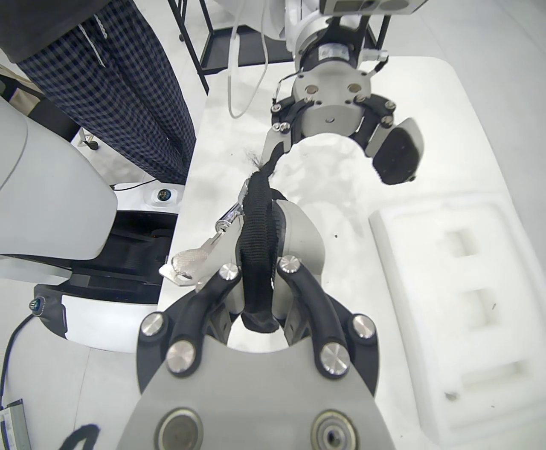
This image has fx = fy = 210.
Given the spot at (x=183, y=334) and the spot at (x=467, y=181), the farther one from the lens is the spot at (x=467, y=181).
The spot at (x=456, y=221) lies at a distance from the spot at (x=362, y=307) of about 19.2cm.
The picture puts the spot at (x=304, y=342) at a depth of 6.1cm.
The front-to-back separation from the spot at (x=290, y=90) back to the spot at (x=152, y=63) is 9.1cm.
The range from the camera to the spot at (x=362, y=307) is 29.1cm.
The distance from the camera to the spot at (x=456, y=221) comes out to 28.6cm.
